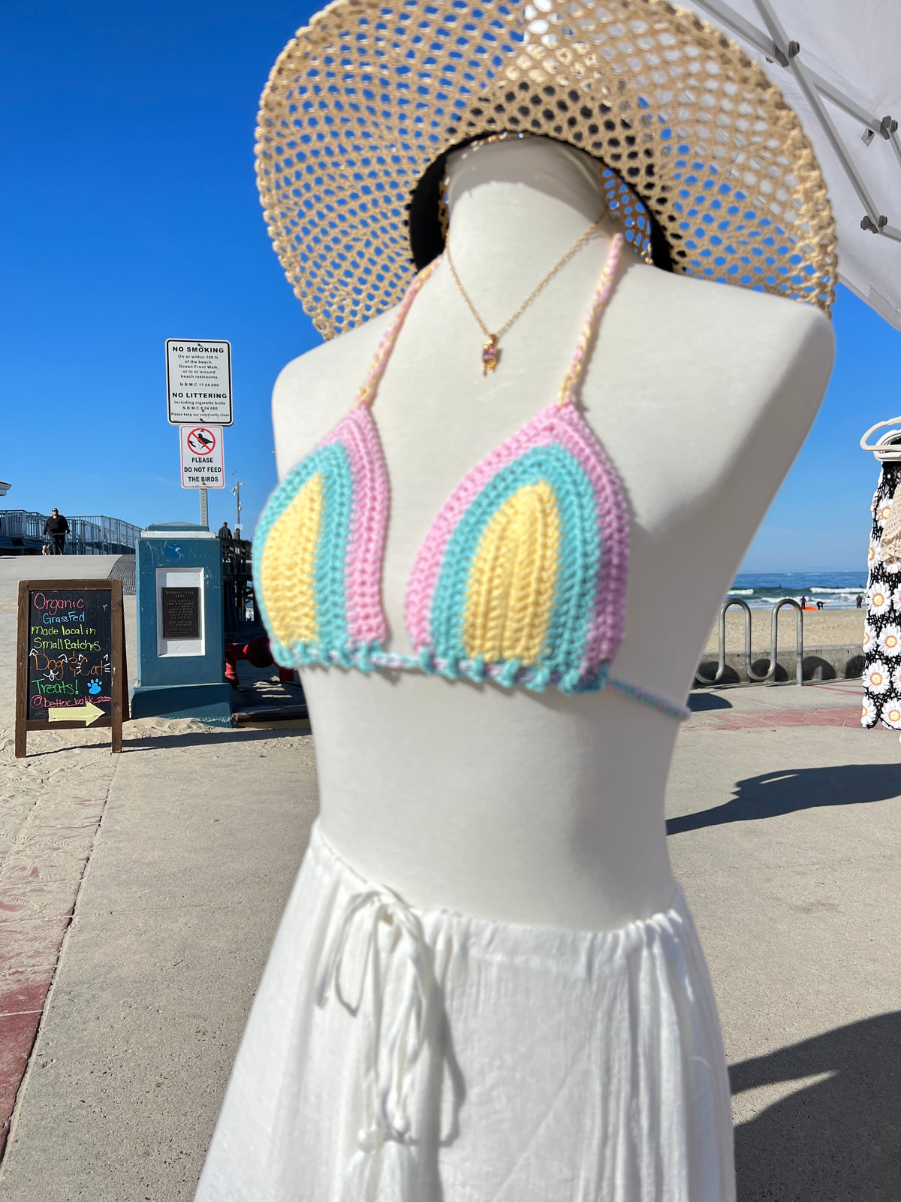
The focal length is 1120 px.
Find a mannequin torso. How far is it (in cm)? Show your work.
Location: (688, 505)
Edge pixels: (483, 913), (592, 162)
Span in pixels = √((592 - 483)² + (913 - 162)²) = 759 px
True span ≈ 50.4 cm
Depth = focal length · true span / span in pixels = 1120 · 50.4 / 759 = 74.4 cm
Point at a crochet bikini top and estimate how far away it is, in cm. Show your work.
Location: (470, 559)
Edge pixels: (254, 563), (625, 541)
Span in pixels = √((625 - 254)² + (563 - 541)²) = 372 px
True span ≈ 23.8 cm
Depth = focal length · true span / span in pixels = 1120 · 23.8 / 372 = 71.7 cm
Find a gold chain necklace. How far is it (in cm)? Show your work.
Location: (495, 338)
Edge pixels: (480, 330), (604, 213)
Span in pixels = √((604 - 480)² + (330 - 213)²) = 170 px
True span ≈ 12.0 cm
Depth = focal length · true span / span in pixels = 1120 · 12.0 / 170 = 79.1 cm
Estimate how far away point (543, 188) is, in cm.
84.1
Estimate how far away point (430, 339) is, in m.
0.823
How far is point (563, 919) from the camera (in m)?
0.719
